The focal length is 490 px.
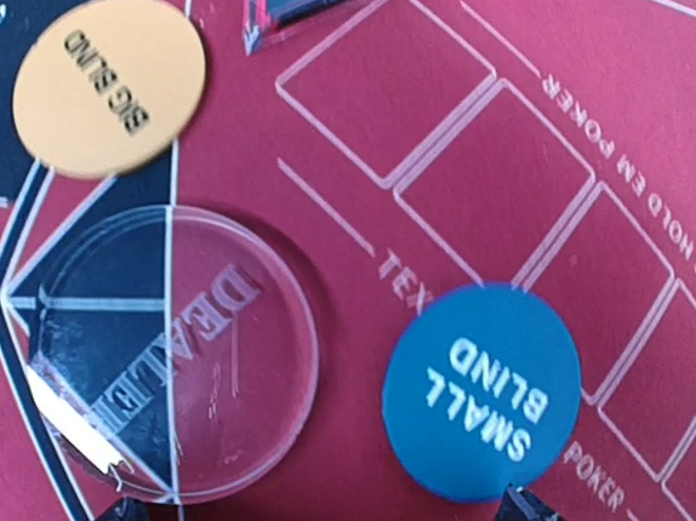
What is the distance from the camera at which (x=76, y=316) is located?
0.307 ft

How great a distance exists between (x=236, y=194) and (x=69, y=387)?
0.186 ft

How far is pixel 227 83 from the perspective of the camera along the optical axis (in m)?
0.105

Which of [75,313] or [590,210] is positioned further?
[590,210]

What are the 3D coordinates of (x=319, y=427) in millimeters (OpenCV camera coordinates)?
(-6, 35, 98)

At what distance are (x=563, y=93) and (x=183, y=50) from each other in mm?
98

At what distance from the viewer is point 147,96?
0.323ft

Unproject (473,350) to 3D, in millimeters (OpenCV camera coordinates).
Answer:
(27, 19, 101)

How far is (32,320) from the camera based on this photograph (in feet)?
0.301

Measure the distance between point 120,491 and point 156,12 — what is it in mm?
113

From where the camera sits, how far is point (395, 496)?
9.9 centimetres

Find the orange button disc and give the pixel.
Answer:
[109, 86]

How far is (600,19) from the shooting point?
12.5 cm

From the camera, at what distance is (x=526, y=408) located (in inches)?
3.99

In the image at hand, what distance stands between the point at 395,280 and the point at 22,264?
8.5 cm

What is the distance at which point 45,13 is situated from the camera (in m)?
0.101
